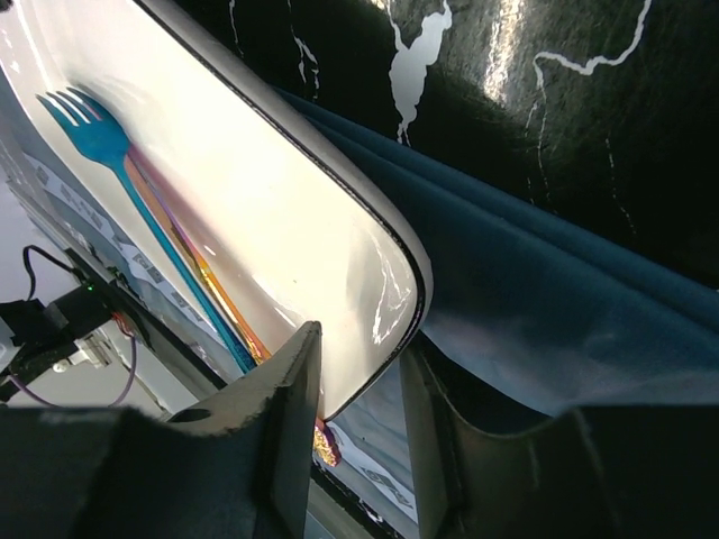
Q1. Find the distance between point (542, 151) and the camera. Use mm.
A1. ~96 mm

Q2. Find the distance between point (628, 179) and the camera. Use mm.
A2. ~88 mm

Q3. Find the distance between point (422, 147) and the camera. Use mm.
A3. ~118 mm

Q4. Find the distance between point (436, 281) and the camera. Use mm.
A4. ~141 mm

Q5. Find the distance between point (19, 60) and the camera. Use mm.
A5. ~224 mm

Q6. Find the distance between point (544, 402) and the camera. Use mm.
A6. ~139 mm

